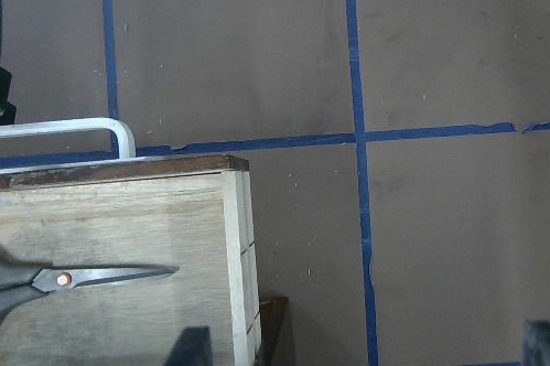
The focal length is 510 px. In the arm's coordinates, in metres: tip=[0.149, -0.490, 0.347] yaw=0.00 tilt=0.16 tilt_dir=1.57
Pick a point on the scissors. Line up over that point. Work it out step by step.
Scissors: at (6, 282)
Where the gripper would land: (341, 230)
Error right in the image ~ -0.217 m
Error up in the image ~ -0.013 m
Image right, in the arm's axes = (cos(yaw), sin(yaw)) = (cos(0.00), sin(0.00)) = (1.000, 0.000)
Image up, in the arm's axes = (-sin(yaw), cos(yaw)) = (0.000, 1.000)
Move = error right * image right + error up * image up = -0.217 * (1.000, 0.000) + (-0.013) * (0.000, 1.000) = (-0.217, -0.013) m
New position = tip + move = (0.149, -0.490) + (-0.217, -0.013) = (-0.068, -0.503) m
Length of the move = sqrt((-0.217)**2 + (-0.013)**2) = 0.217 m
Already lined up (within 0.02 m)? 0.217 >= 0.02, so no
